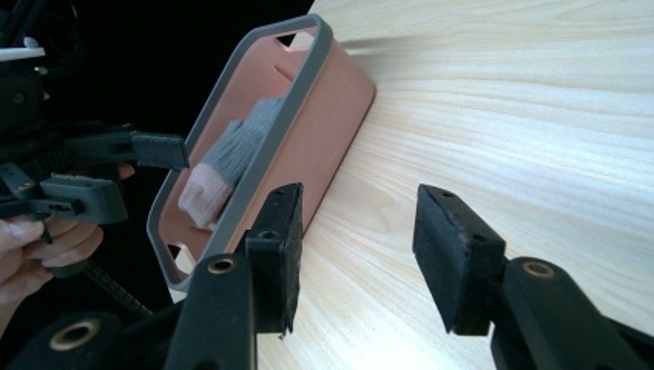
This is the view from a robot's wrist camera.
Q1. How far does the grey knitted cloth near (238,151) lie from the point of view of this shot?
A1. Approximately 0.333 m

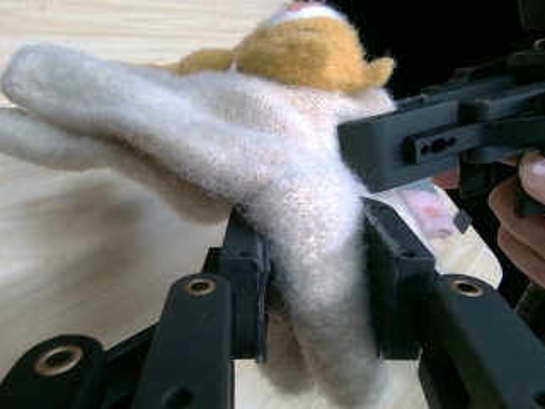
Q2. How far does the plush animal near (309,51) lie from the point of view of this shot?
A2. Approximately 0.099 m

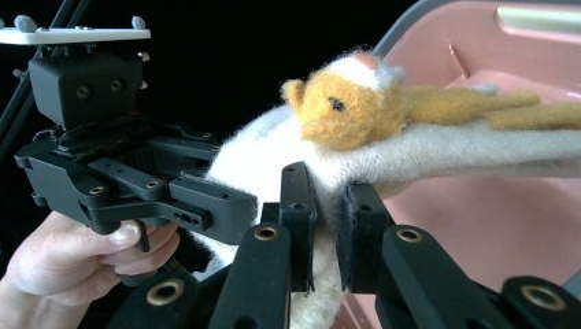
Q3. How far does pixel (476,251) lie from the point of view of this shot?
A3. Approximately 0.211 m

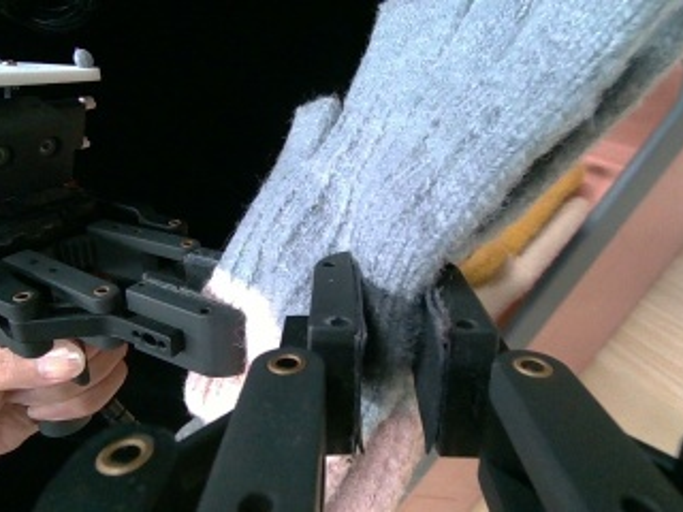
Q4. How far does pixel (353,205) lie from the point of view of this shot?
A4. Approximately 0.129 m

